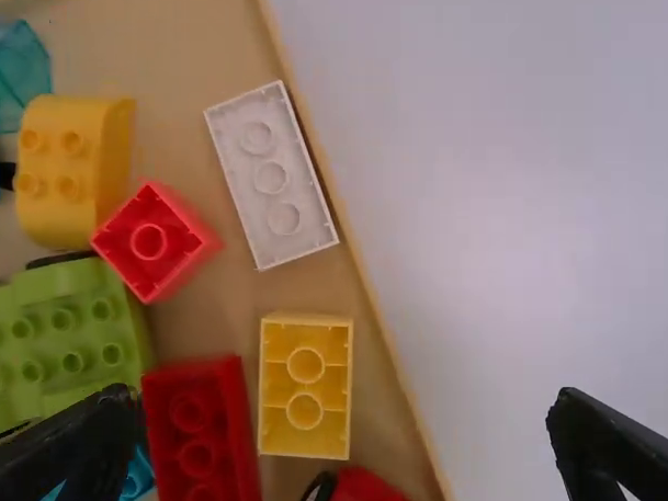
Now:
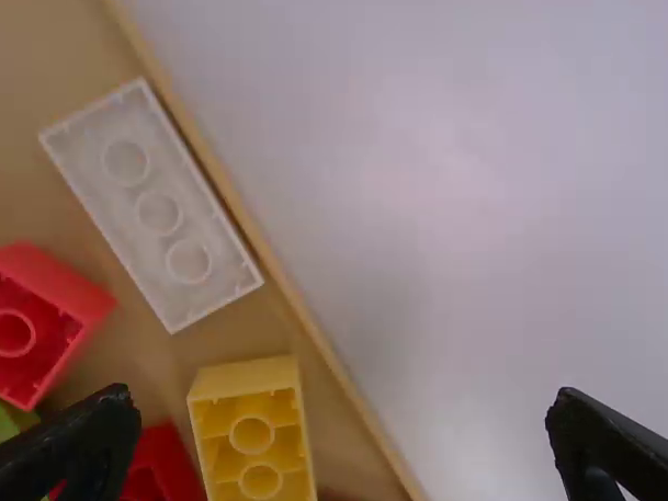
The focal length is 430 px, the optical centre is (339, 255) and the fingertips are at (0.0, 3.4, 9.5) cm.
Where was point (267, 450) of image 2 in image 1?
[316, 382]
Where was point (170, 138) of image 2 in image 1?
[291, 122]
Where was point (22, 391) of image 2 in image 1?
[145, 287]
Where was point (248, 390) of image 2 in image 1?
[310, 322]
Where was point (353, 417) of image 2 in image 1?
[394, 386]
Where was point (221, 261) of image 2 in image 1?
[308, 221]
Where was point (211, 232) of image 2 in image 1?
[305, 197]
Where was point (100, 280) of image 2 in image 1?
[218, 228]
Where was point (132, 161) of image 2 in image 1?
[261, 136]
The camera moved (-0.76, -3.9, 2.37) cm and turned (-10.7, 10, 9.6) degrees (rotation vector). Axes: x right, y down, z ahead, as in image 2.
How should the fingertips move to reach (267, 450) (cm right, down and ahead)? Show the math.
Match in image 1: (316, 382)
Lens distortion: small
Corrected for the turn = (316, 382) rotated by (10.7, -10, -9.6) degrees = (256, 308)
Disparity in y = 308 − 450 = -142 px
Pixels from centre = 308 − 255 = 53 px
Depth = (focal length × move down − pixels from centre × move ahead) / disparity = (430 × (-3.9) − 53 × 2.37) / (-142) = (-1677 − 125.61) / (-142) = -1802.61 / (-142) = 12.7 cm
Right of the camera = (x − centre x) × depth / focal length = (267 − 339) × 12.7 / 430 = -2.1 cm
Down from the camera = (y − centre y) × depth / focal length = (450 − 255) × 12.7 / 430 = 5.8 cm
From the fingertips = (right, down, depth) − fingertips = (-2.1, 5.8, 12.7) − (0.0, 3.4, 9.5) = (-2.1, 2.4, 3.2) cm
Between the fingers? no
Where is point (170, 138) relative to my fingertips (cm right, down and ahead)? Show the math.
Match in image 1: (291, 122)
Lens distortion: small
Corrected for the turn = (291, 122) rotated by (10.7, -10, -9.6) degrees = (174, 38)
Disparity in y = 38 − 138 = -100 px
Pixels from centre = 38 − 255 = -217 px
Depth = (focal length × move down − pixels from centre × move ahead) / disparity = (430 × (-3.9) − (-217) × 2.37) / (-100) = (-1677 − (-514.29)) / (-100) = -1162.71 / (-100) = 11.6 cm
Right of the camera = (x − centre x) × depth / focal length = (170 − 339) × 11.6 / 430 = -4.6 cm
Down from the camera = (y − centre y) × depth / focal length = (138 − 255) × 11.6 / 430 = -3.2 cm
From the fingertips = (right, down, depth) − fingertips = (-4.6, -3.2, 11.6) − (0.0, 3.4, 9.5) = (-4.6, -6.6, 2.1) cm
Between the fingers? no
